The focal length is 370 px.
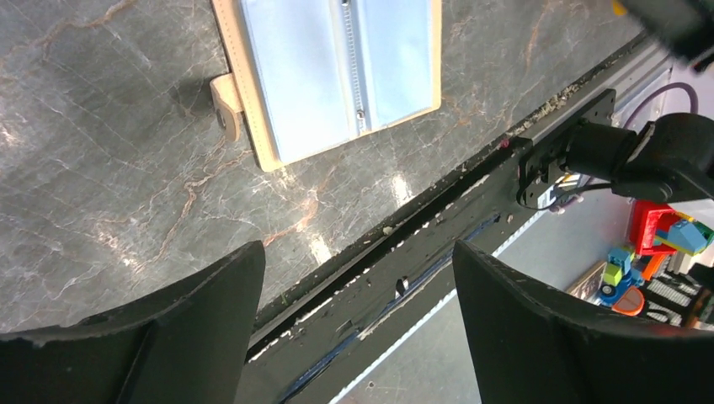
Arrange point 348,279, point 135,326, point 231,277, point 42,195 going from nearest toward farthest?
point 135,326 → point 231,277 → point 42,195 → point 348,279

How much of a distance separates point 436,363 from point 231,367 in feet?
1.344

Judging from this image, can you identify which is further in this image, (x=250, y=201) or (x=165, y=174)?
(x=250, y=201)

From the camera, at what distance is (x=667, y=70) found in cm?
58.1

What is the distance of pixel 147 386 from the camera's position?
0.220 feet

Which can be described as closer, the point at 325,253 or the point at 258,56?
the point at 258,56

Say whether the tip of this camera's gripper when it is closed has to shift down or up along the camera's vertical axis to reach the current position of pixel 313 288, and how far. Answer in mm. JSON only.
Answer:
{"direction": "down", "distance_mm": 52}

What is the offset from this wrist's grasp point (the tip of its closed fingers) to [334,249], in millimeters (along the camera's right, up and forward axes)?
(-21, -19, 146)

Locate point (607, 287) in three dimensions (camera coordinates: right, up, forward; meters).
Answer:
(0.529, -0.181, 0.782)

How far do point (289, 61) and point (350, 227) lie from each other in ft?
0.451

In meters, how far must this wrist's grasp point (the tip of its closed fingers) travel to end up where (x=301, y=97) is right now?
0.117

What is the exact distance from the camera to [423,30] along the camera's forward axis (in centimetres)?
25.9

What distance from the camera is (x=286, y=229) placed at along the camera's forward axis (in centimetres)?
26.1

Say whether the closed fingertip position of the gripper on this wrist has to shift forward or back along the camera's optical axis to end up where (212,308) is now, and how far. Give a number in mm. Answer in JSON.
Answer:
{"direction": "back", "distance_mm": 54}

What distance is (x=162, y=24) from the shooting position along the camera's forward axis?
17.6 centimetres

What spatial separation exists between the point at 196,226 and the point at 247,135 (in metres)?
0.064

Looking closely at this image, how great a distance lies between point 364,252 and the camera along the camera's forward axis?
0.327 metres

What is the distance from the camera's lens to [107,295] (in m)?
0.205

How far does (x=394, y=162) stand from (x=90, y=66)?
0.204m

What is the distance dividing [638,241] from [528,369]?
0.849m

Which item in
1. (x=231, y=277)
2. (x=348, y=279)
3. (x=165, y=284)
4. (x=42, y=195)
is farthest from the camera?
(x=348, y=279)

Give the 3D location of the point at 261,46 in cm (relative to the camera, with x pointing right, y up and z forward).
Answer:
(-5.6, 8.7, 20.1)

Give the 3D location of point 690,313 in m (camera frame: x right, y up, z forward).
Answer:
(2.458, -0.826, 2.718)

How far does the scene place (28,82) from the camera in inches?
6.12

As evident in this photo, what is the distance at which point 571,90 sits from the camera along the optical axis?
16.93 inches

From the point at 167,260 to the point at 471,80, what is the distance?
0.905 feet

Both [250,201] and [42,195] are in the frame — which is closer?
[42,195]
